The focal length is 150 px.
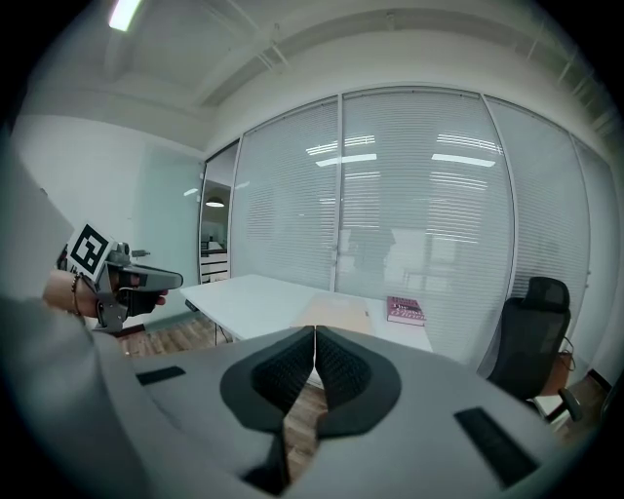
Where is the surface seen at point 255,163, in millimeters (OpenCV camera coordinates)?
(-545, -829, 1233)

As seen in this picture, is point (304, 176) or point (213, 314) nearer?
point (213, 314)

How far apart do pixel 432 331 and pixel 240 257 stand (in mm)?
1605

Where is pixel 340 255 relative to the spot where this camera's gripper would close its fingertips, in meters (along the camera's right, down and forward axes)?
(0.180, -0.017, 0.807)

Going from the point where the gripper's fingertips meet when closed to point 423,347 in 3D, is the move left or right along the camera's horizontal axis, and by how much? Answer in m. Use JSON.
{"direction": "right", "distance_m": 0.378}

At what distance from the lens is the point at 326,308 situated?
1.834 ft

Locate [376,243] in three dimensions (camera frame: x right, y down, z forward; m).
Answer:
(0.370, -0.040, 0.817)

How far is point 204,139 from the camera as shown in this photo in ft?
5.767

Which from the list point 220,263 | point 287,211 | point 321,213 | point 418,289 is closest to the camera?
point 418,289

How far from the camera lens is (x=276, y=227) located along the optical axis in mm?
1127

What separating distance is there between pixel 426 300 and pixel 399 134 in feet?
3.346

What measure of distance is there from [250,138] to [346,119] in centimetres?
104.7

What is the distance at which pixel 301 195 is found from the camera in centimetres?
102.2

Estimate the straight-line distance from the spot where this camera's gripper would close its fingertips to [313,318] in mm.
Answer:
411

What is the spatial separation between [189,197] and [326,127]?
79.68 inches

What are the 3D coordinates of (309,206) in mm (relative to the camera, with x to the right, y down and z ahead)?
(-25, -306, 997)

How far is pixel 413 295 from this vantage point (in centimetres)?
72.1

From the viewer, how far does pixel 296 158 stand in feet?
3.404

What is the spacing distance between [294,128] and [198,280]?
236.2 centimetres

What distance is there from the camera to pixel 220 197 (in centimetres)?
188.8

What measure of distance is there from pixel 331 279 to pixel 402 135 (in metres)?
1.029

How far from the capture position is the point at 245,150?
1.313 m

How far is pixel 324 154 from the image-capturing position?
0.939 m

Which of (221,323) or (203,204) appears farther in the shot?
(203,204)

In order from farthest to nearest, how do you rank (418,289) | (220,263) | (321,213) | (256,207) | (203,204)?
1. (220,263)
2. (203,204)
3. (256,207)
4. (321,213)
5. (418,289)

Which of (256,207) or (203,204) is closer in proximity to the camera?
(256,207)

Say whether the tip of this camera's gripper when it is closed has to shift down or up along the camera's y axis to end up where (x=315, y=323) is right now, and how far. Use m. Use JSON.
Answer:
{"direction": "down", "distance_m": 0.180}
